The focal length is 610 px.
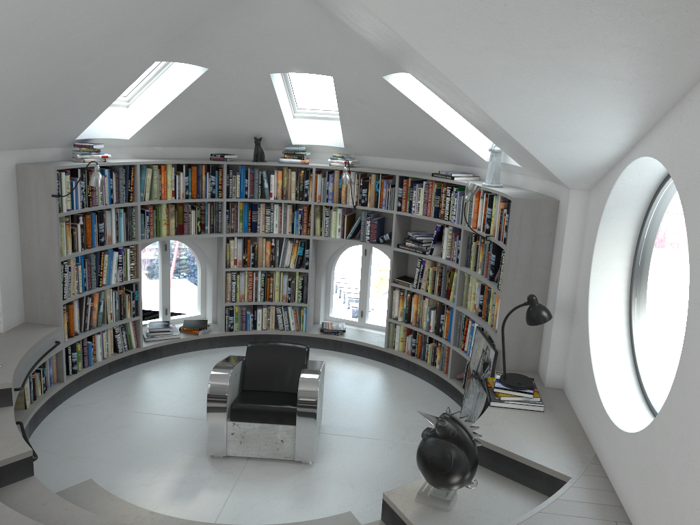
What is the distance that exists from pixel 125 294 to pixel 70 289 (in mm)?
741

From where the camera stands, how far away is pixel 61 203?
5.10 m

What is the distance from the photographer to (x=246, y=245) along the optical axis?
6.58 metres

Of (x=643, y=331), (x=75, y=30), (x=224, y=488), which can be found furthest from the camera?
(x=643, y=331)

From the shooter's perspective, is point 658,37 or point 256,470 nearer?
point 658,37

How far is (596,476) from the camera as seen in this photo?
11.1 feet

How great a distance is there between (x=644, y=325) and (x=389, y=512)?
14369 mm

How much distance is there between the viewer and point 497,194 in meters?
5.07

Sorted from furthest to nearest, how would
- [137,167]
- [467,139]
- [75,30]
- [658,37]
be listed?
[137,167], [467,139], [75,30], [658,37]

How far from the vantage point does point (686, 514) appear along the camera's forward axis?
244 centimetres

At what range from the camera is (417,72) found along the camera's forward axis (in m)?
3.86

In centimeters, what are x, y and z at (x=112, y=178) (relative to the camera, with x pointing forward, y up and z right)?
(564, 61, -221)

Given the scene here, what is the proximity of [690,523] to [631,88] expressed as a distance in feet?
6.05

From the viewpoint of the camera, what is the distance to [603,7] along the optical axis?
2.19 m

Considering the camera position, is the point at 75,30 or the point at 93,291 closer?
the point at 75,30

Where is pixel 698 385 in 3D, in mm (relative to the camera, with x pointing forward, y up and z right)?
(2419, -565, 1393)

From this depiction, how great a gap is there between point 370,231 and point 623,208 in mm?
2994

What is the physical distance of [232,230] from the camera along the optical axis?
21.5 feet

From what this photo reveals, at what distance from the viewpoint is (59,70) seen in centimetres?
389

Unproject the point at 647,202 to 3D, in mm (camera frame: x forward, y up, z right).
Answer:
(3758, 262, 1846)

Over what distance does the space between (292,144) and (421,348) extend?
8.48 ft

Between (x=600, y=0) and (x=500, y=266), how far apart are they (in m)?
2.92

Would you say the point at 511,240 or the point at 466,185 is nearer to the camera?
the point at 511,240
